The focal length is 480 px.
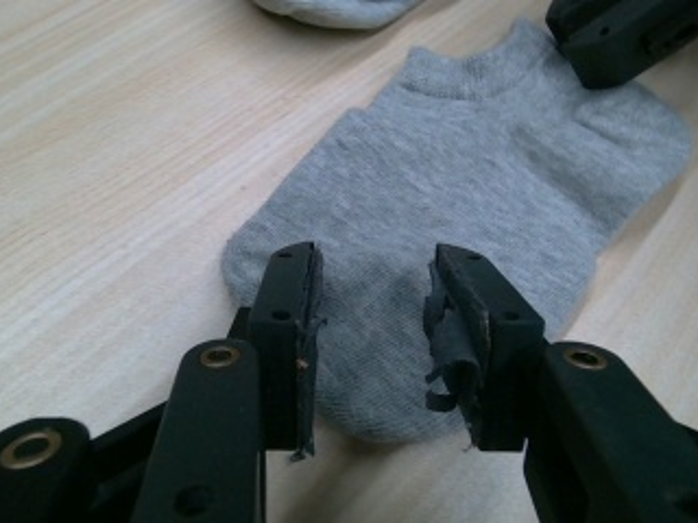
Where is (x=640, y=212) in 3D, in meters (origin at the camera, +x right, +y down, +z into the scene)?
(0.087, -0.015, 0.143)

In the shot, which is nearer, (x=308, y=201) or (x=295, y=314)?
(x=295, y=314)

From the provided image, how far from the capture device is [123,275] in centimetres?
11.4

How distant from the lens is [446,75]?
6.04 inches

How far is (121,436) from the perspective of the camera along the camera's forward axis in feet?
0.204

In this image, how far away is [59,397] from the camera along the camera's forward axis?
3.94 inches

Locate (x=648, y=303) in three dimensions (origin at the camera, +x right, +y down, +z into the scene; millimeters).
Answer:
(80, 11, 129)

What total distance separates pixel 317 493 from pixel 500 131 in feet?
0.370

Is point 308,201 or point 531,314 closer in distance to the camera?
point 531,314

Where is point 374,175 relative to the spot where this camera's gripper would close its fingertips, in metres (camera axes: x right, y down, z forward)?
(0.000, -0.031, 0.018)

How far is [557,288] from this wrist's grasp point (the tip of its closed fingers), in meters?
0.045

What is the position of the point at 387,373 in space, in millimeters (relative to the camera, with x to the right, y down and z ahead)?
(8, 23, 95)

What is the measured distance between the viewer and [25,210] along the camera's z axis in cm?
11.9

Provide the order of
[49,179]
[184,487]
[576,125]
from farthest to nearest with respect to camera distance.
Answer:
[576,125]
[49,179]
[184,487]

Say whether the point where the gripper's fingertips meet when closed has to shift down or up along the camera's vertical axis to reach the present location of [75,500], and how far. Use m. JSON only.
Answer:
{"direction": "down", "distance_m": 0.020}

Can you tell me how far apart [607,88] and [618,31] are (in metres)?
0.019

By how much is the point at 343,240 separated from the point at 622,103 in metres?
0.109

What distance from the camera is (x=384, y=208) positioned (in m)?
0.119

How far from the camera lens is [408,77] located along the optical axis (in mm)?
151

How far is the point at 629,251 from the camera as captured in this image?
136 mm

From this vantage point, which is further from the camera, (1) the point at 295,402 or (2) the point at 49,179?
(2) the point at 49,179

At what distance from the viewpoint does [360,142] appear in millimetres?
136

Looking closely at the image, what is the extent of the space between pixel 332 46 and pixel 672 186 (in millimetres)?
118

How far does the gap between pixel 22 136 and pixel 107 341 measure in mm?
68

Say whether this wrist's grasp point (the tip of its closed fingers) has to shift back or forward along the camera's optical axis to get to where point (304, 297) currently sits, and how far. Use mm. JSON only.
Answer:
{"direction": "back", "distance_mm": 34}

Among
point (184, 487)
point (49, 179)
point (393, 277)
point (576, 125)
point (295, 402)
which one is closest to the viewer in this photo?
point (184, 487)

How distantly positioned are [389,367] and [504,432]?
0.090ft
